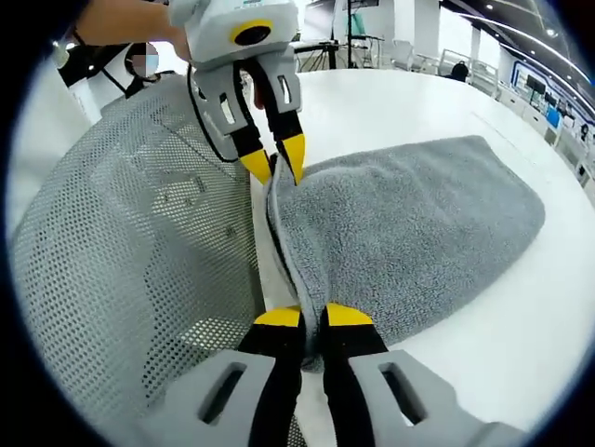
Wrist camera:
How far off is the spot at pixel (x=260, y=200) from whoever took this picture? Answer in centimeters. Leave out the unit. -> 20.1
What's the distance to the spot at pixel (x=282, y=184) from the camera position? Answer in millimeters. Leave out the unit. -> 181
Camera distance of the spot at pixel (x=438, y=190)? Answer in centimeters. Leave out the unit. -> 17.6
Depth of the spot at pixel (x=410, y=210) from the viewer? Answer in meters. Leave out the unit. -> 0.168
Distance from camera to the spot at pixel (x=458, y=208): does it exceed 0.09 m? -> Yes
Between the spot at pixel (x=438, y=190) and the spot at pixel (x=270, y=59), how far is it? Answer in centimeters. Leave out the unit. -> 20.9
